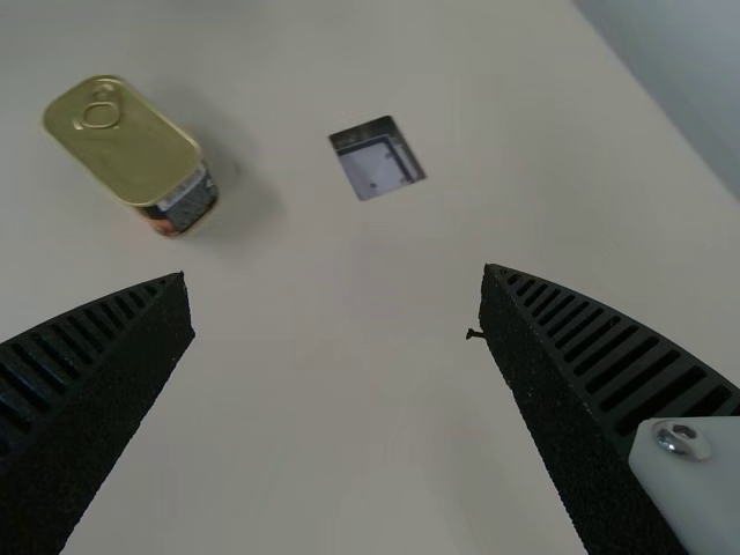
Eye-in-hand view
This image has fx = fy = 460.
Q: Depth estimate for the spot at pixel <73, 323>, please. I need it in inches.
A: Depth: 3.5 in.
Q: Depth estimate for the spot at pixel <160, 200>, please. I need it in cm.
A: Looks like 26.2 cm.
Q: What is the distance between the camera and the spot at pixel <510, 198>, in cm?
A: It's roughly 32.4 cm from the lens.
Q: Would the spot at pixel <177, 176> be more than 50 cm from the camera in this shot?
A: No
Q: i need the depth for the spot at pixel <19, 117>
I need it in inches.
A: The camera is 13.1 in from the spot at pixel <19, 117>.
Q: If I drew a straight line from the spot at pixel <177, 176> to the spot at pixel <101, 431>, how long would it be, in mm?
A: roughly 214 mm
